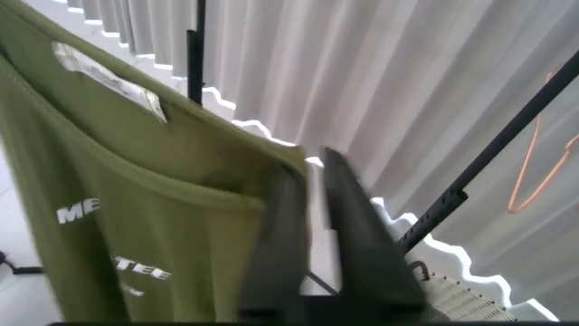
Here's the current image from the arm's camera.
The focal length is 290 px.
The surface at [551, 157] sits 0.97 m from the camera.
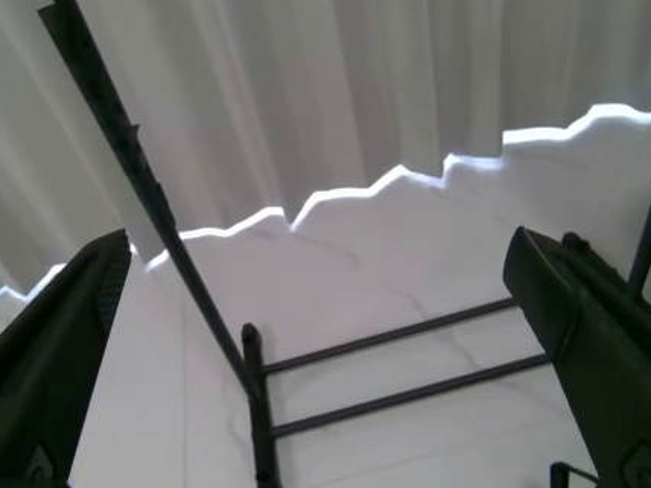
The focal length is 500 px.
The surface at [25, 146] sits 1.15 m from the camera.
